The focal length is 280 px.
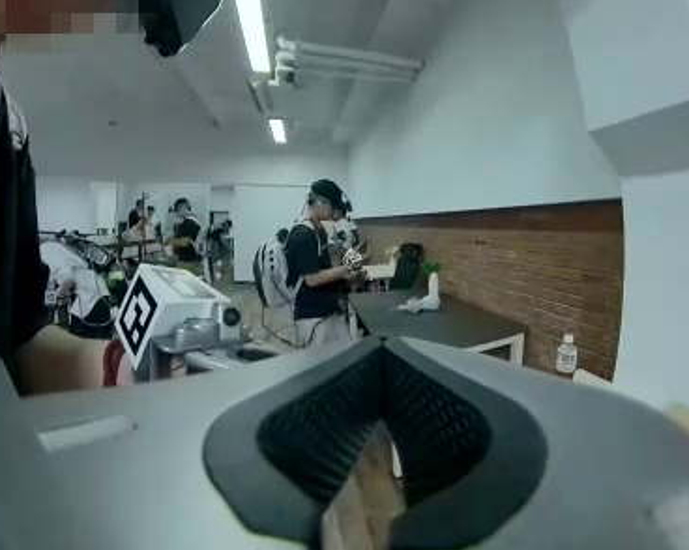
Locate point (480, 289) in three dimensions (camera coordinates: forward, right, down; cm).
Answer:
(164.7, 83.1, 11.3)

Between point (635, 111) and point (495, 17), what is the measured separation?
45.40 inches

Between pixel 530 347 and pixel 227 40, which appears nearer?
pixel 530 347

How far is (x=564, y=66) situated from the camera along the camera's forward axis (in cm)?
70.3

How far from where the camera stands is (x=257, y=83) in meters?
2.323

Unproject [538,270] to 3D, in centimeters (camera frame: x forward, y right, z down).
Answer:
(117.7, 92.0, 1.5)

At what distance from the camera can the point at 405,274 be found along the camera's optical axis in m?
2.467

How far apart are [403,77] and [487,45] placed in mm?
1054

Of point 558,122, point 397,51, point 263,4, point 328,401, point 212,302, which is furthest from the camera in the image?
point 397,51

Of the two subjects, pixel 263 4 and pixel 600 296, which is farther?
pixel 263 4

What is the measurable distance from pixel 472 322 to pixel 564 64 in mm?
1327

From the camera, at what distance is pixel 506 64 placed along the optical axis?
0.997m

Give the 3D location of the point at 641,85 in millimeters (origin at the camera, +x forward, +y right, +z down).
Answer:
(341, 697, -413)

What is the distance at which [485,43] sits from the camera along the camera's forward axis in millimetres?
1086

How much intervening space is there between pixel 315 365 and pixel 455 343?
1.281 metres

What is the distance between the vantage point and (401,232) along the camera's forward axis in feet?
8.944

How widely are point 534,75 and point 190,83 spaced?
132.56 inches

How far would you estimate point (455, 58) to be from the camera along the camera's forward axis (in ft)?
4.480

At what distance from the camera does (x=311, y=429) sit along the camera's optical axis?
3.32 inches

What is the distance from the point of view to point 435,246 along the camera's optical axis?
83.93 inches

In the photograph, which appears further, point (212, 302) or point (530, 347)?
point (530, 347)

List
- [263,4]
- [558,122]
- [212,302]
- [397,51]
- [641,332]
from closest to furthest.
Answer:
[212,302], [641,332], [558,122], [263,4], [397,51]

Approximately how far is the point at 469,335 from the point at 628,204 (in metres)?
0.907
